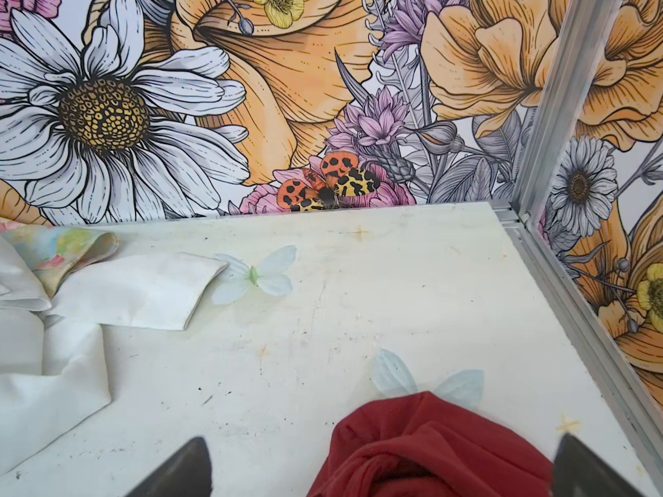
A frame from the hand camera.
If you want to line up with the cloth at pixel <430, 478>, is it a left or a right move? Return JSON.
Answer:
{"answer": "right"}
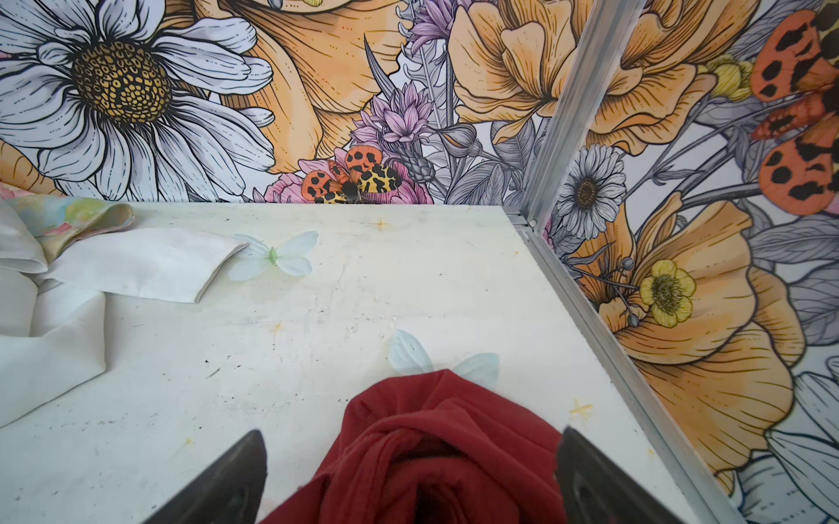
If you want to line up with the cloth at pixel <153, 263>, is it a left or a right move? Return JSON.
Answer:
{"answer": "left"}
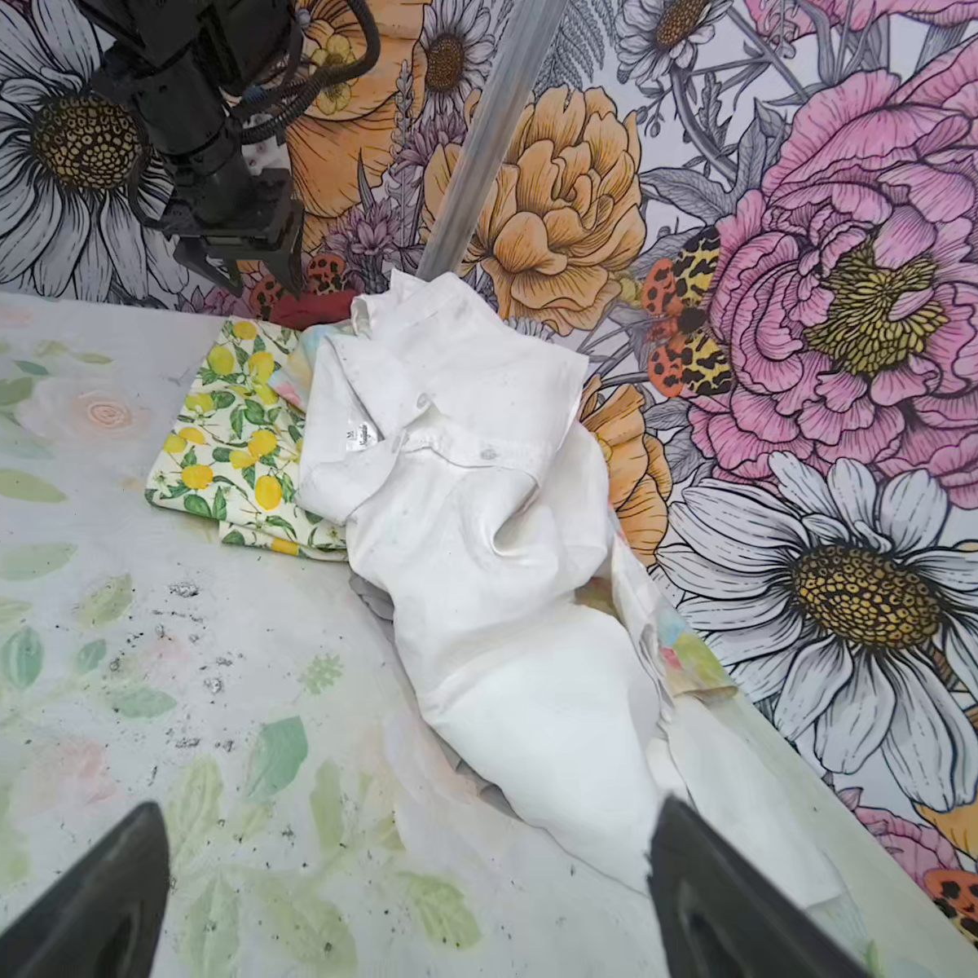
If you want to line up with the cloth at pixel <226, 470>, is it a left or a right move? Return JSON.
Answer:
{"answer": "left"}
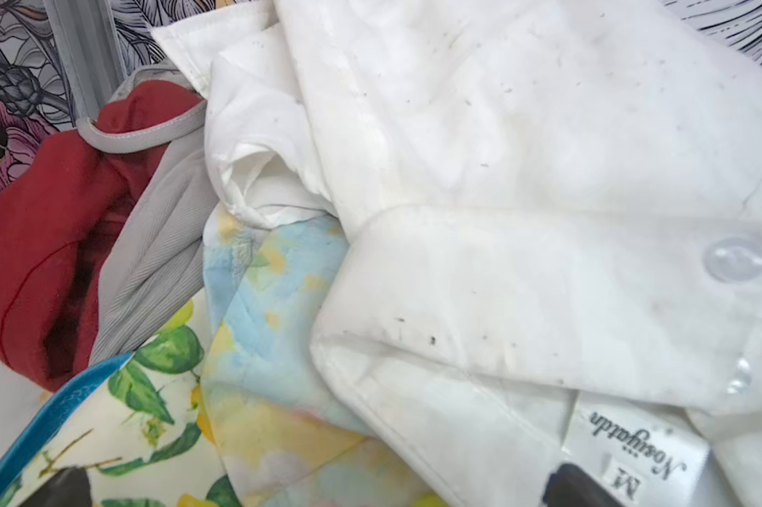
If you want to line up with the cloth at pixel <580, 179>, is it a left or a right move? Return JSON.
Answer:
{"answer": "right"}
